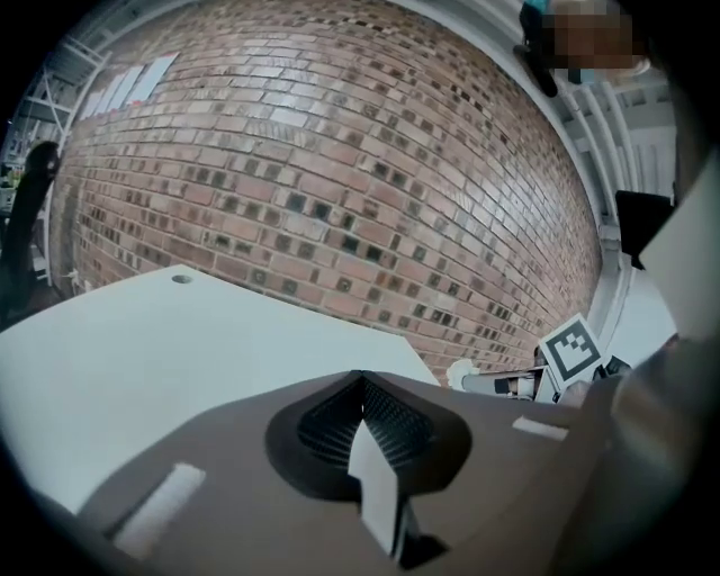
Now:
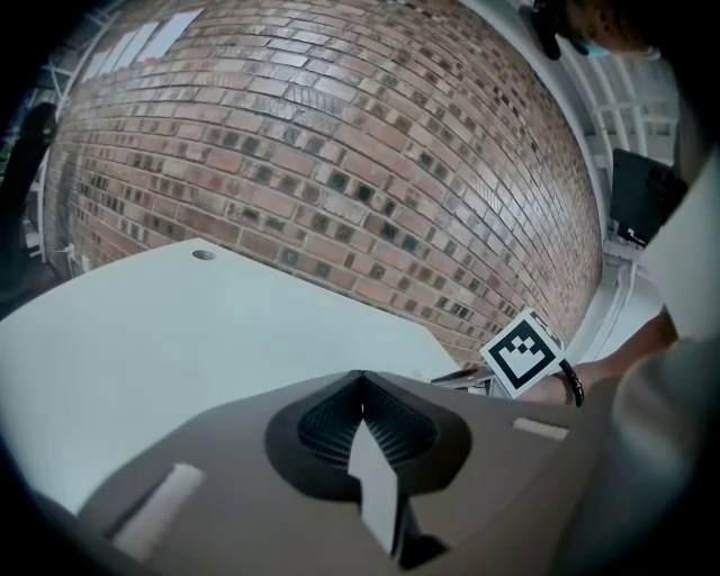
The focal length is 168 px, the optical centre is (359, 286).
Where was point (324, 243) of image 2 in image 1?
[289, 261]
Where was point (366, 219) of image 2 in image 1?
[326, 235]
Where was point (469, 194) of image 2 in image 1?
[433, 196]
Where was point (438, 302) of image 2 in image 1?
[414, 310]
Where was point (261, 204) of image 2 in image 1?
[231, 230]
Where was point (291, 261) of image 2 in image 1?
[261, 281]
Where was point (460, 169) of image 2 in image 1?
[420, 173]
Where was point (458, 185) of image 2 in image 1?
[419, 189]
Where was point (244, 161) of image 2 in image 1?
[214, 193]
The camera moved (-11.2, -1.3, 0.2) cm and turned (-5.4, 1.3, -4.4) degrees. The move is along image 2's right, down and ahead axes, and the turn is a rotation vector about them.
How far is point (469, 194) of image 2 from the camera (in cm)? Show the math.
In image 1: (433, 196)
Lens distortion: too large to triangulate
Depth by eye ≈ 46.5 cm
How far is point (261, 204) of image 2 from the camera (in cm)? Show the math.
In image 1: (231, 230)
Lens distortion: too large to triangulate
Depth by eye ≈ 38.8 cm
